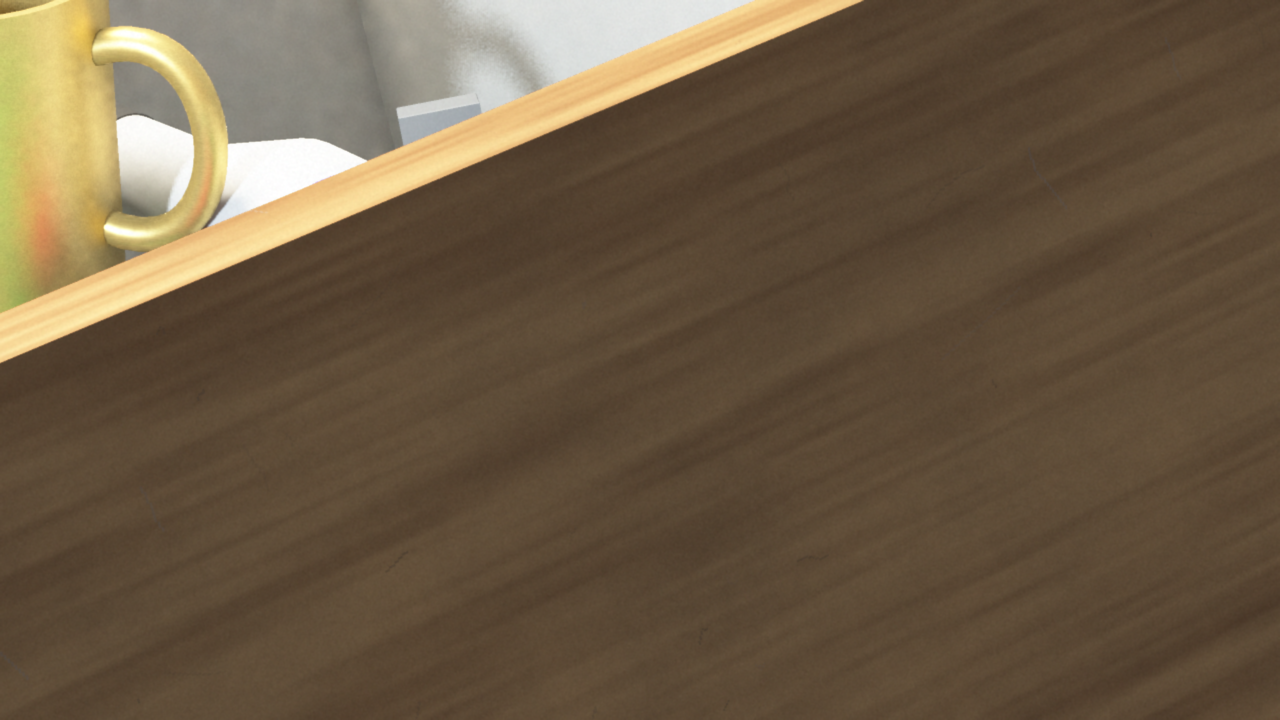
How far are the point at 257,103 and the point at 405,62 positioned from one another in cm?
5.1

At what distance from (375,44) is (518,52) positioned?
7.2 cm

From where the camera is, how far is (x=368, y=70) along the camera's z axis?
1.423 metres

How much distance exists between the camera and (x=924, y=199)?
0.797m

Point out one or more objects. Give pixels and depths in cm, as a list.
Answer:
- mug (79,145): 121.9 cm

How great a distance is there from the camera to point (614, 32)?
4.346ft

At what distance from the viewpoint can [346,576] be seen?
75.5 centimetres

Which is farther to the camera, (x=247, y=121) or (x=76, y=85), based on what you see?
(x=247, y=121)

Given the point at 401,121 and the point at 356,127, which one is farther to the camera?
the point at 356,127

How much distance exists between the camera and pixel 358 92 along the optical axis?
4.664 ft

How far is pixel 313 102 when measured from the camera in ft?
4.624

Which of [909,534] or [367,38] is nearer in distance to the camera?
[909,534]

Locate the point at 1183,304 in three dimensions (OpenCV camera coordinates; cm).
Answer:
(10.4, -1.1, 83.4)

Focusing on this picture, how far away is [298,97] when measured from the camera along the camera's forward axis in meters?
1.405

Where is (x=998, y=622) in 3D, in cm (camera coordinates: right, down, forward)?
(6.8, 5.0, 83.1)

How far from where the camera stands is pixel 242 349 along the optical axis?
2.407 feet

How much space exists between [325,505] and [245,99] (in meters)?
0.654

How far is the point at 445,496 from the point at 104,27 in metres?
0.489
